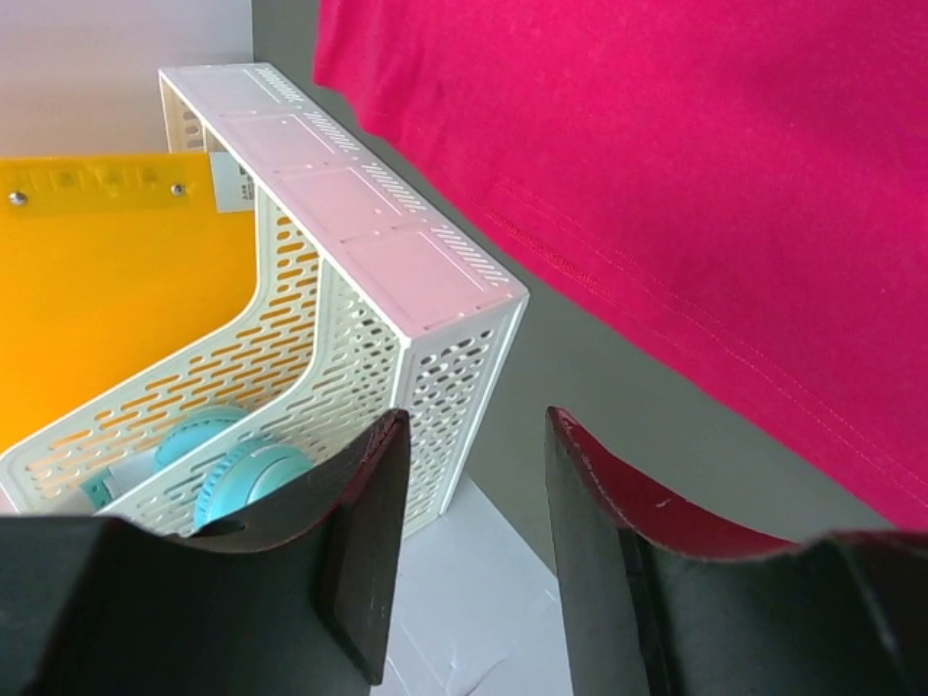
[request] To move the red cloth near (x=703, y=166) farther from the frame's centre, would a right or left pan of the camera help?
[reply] left
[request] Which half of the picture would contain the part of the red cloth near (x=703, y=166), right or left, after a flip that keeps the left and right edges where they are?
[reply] right
